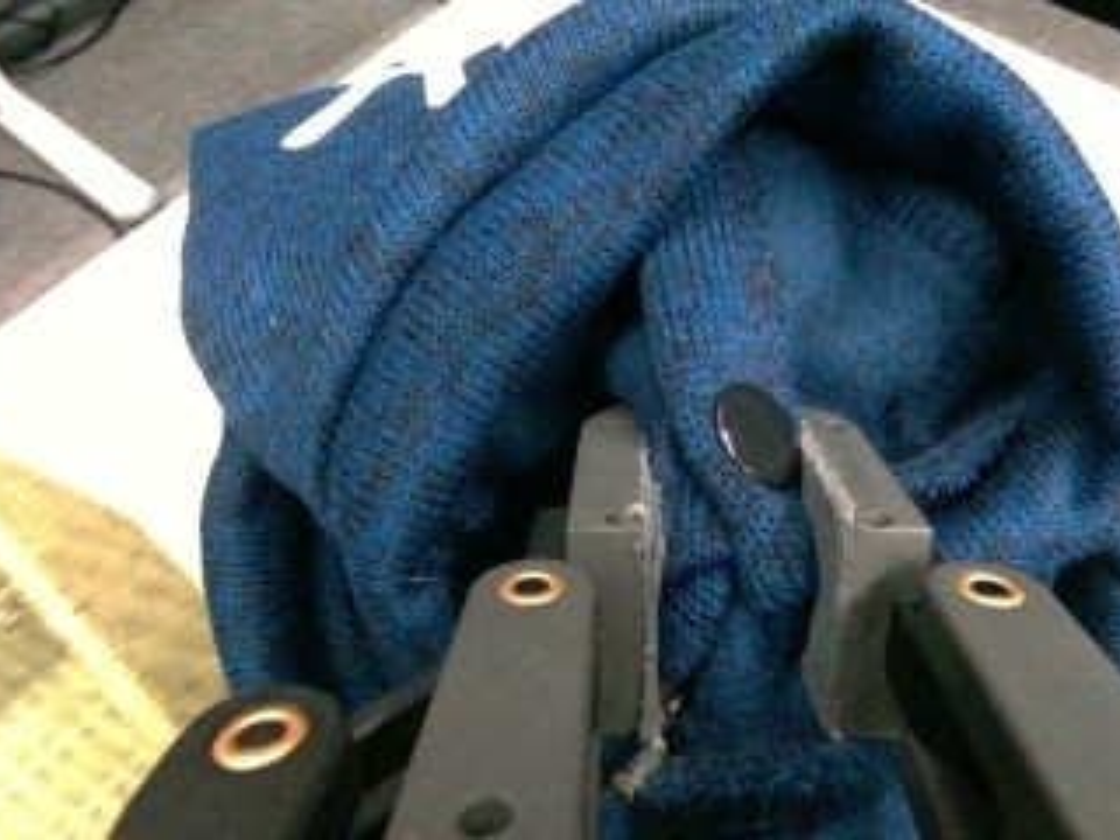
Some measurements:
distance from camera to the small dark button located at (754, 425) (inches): 3.5
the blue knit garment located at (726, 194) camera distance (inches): 3.6
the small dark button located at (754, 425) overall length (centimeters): 1.3
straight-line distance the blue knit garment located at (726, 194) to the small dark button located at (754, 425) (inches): 1.1
